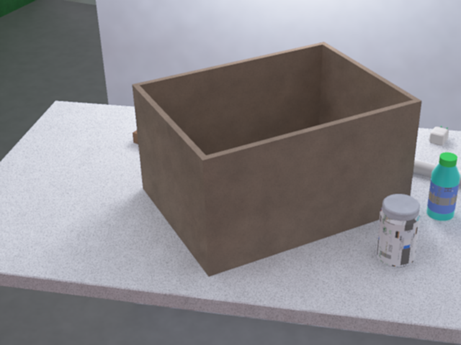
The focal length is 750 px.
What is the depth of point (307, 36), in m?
1.933
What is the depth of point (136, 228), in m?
1.336
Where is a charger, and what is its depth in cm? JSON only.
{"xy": [439, 136], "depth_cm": 154.9}
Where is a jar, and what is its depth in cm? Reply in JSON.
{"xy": [398, 230], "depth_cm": 118.2}
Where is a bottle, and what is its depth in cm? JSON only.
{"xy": [444, 188], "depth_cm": 129.8}
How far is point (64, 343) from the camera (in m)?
2.405
